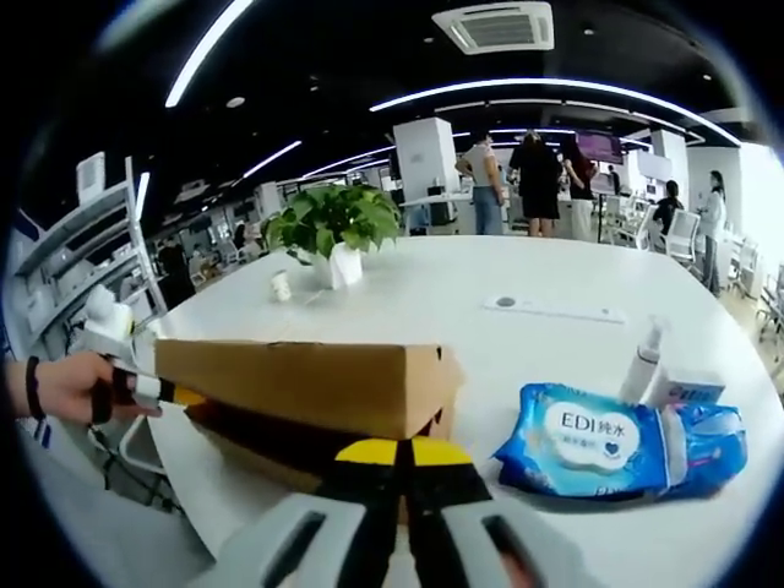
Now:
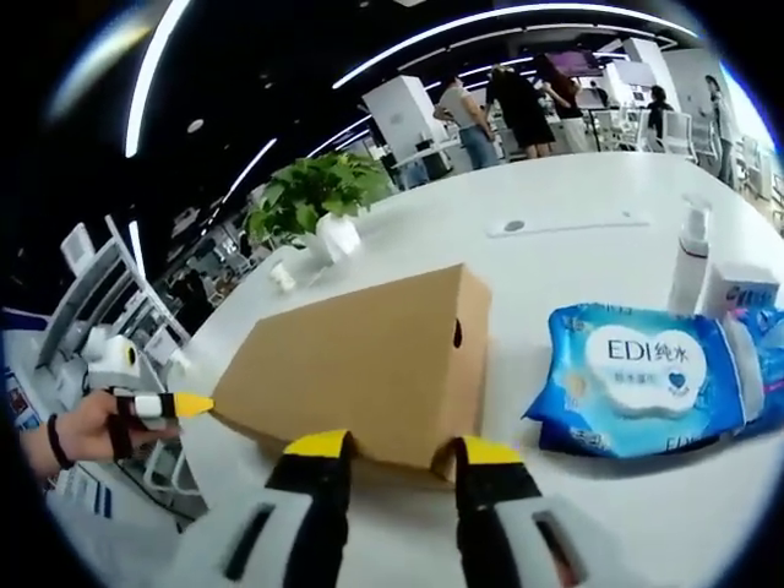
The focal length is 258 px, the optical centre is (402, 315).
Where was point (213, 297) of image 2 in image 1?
[195, 276]
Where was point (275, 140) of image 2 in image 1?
[299, 142]
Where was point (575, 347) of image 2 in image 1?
[537, 413]
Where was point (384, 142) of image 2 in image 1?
[398, 177]
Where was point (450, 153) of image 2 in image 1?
[458, 206]
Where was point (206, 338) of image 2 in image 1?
[181, 317]
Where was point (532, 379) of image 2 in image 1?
[501, 430]
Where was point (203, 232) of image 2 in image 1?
[204, 208]
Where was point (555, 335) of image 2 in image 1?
[524, 402]
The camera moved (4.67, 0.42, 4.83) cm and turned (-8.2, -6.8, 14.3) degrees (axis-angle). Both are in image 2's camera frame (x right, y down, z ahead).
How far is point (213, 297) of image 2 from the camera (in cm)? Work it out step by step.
In image 1: (195, 276)
Lens distortion: too large to triangulate
Estimated depth: about 415.5 cm
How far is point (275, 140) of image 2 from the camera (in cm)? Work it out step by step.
In image 1: (299, 142)
Lens distortion: too large to triangulate
Estimated depth: about 386.7 cm
